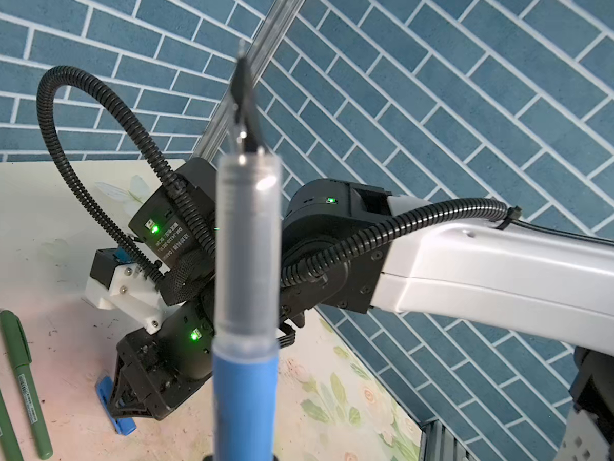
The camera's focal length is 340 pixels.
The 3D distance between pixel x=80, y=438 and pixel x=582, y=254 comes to 0.39 m.
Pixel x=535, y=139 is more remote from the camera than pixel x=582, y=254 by 0.39 m.
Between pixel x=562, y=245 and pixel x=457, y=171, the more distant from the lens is pixel x=457, y=171.
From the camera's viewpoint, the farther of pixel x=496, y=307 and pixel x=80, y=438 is pixel x=80, y=438.
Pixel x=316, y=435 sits 0.47 m from the camera.
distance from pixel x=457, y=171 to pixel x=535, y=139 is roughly 0.10 m
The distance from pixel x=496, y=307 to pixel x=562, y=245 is 0.04 m.
